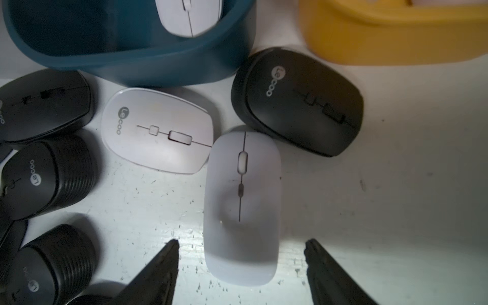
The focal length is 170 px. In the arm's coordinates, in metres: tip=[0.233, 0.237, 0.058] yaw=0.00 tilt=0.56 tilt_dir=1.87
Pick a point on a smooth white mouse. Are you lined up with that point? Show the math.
Smooth white mouse: at (243, 187)
Going straight down, the gripper lands at: (249, 231)
Error right in the picture ≈ -0.005 m
Error up in the picture ≈ 0.028 m
Picture right, in the arm's axes = (cos(yaw), sin(yaw)) = (cos(0.00), sin(0.00)) = (1.000, 0.000)
Picture up, in the arm's axes = (-sin(yaw), cos(yaw)) = (0.000, 1.000)
Move = error right × picture right + error up × picture up = -0.005 × (1.000, 0.000) + 0.028 × (0.000, 1.000) = (-0.005, 0.028) m
Target = tip + move = (0.233, 0.237) + (-0.005, 0.028) = (0.228, 0.265) m
Distance to move = √((-0.005)² + 0.028²) = 0.028 m
Lined up (within 0.02 m)? 0.028 ≥ 0.02, so no
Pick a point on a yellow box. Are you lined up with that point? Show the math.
Yellow box: at (354, 32)
Going straight down, the gripper lands at: (249, 231)
Error right in the picture ≈ 0.061 m
Error up in the picture ≈ 0.111 m
Picture right, in the arm's axes = (cos(yaw), sin(yaw)) = (cos(0.00), sin(0.00)) = (1.000, 0.000)
Picture up, in the arm's axes = (-sin(yaw), cos(yaw)) = (0.000, 1.000)
Move = error right × picture right + error up × picture up = 0.061 × (1.000, 0.000) + 0.111 × (0.000, 1.000) = (0.061, 0.111) m
Target = tip + move = (0.233, 0.237) + (0.061, 0.111) = (0.294, 0.348) m
Distance to move = √(0.061² + 0.111²) = 0.127 m
Lined up (within 0.02 m)? 0.127 ≥ 0.02, so no
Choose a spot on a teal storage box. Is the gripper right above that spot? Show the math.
Teal storage box: at (109, 38)
Going straight down, the gripper lands at: (249, 231)
Error right in the picture ≈ -0.135 m
Error up in the picture ≈ 0.153 m
Picture right, in the arm's axes = (cos(yaw), sin(yaw)) = (cos(0.00), sin(0.00)) = (1.000, 0.000)
Picture up, in the arm's axes = (-sin(yaw), cos(yaw)) = (0.000, 1.000)
Move = error right × picture right + error up × picture up = -0.135 × (1.000, 0.000) + 0.153 × (0.000, 1.000) = (-0.135, 0.153) m
Target = tip + move = (0.233, 0.237) + (-0.135, 0.153) = (0.098, 0.390) m
Distance to move = √((-0.135)² + 0.153²) = 0.204 m
Lined up (within 0.02 m)? 0.204 ≥ 0.02, so no
